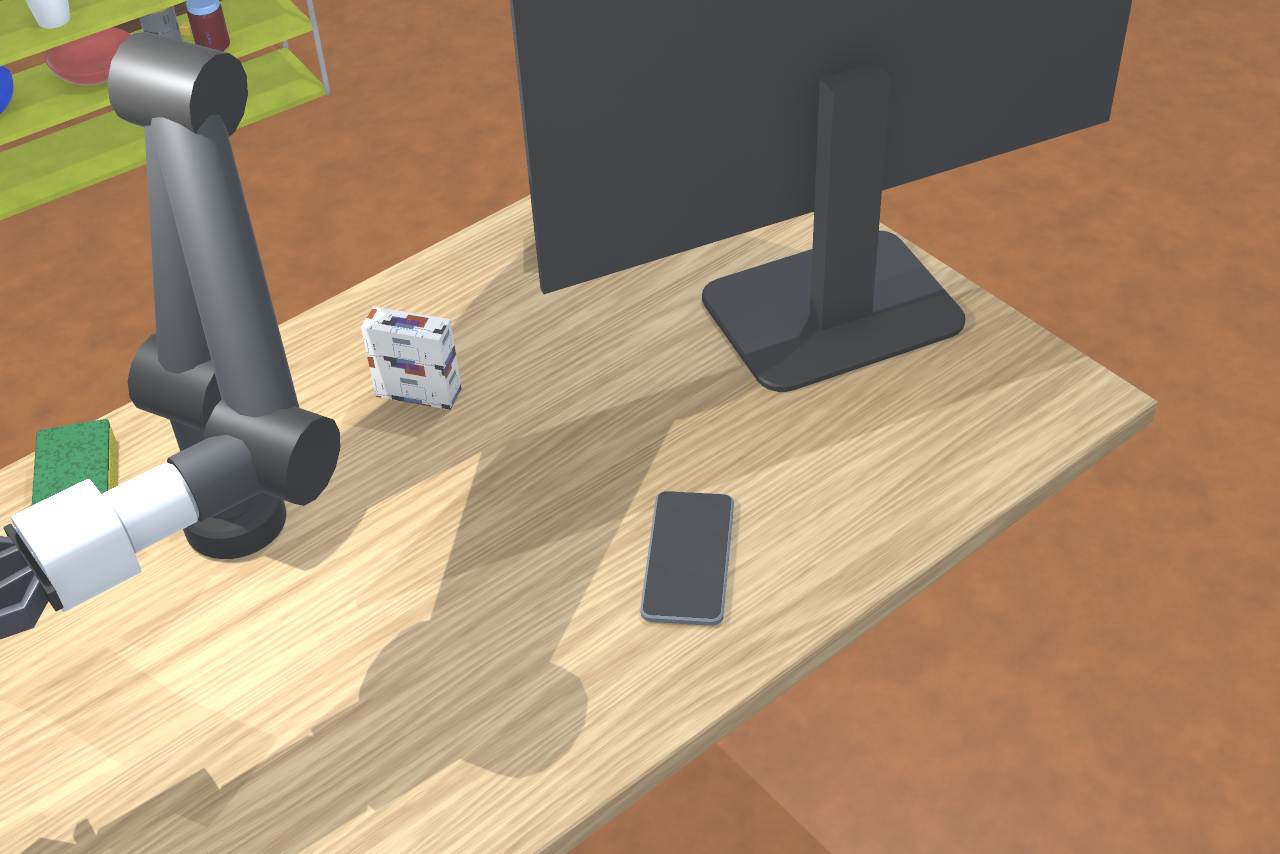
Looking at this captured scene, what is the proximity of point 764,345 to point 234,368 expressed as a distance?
1.868ft

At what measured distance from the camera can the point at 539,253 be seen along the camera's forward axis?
1.44m

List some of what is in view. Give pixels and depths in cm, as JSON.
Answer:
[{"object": "phone", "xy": [688, 558], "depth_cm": 141.9}]

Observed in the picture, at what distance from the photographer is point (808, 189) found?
1.52 metres

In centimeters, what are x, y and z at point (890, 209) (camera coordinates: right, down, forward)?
(45.9, -39.8, 307.2)

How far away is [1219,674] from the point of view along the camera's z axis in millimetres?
2320

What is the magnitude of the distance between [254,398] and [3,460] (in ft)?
5.52

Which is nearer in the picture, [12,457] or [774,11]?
[774,11]

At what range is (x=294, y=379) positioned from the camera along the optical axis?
160.6cm

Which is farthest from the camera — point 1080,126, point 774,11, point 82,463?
point 1080,126

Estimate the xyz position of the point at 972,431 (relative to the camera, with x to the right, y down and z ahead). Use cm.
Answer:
(30.2, 0.4, 152.2)

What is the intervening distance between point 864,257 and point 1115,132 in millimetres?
1832

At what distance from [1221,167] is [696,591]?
2107 mm

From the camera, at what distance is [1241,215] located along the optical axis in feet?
9.91

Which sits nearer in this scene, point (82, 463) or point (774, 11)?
point (774, 11)

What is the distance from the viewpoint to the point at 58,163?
10.675ft

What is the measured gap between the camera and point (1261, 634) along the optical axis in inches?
93.10

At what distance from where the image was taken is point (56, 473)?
1.48 meters
